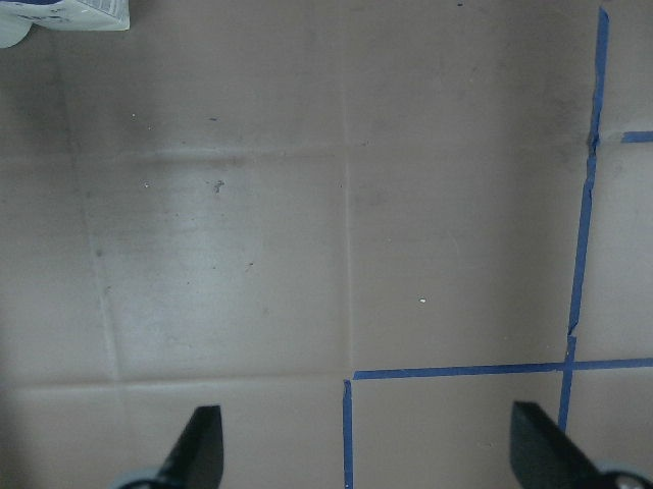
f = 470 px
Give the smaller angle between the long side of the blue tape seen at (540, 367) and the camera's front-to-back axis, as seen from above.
89 degrees.

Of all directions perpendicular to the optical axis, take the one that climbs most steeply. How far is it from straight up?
74 degrees.

